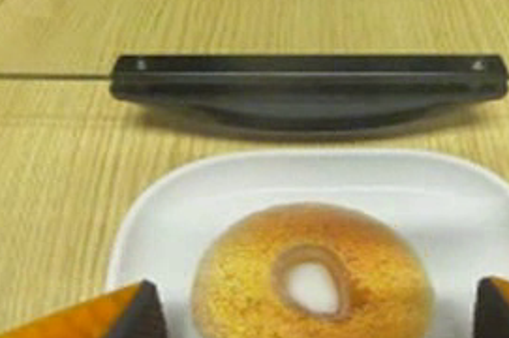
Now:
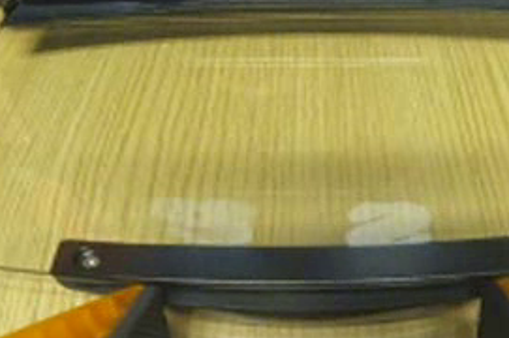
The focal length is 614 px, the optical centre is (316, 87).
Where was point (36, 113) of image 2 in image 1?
[83, 2]
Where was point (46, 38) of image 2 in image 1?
out of view
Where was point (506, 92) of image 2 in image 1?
out of view
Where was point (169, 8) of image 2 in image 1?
out of view
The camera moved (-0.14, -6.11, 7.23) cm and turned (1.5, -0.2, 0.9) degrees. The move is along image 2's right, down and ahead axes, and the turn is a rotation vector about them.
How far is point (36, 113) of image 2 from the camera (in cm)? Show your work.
Match in image 1: (83, 2)
Lens distortion: too large to triangulate
Depth ≈ 27.8 cm
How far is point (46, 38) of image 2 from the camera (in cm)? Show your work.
Match in image 1: out of view, so can't triangulate
Depth ≈ 32.2 cm
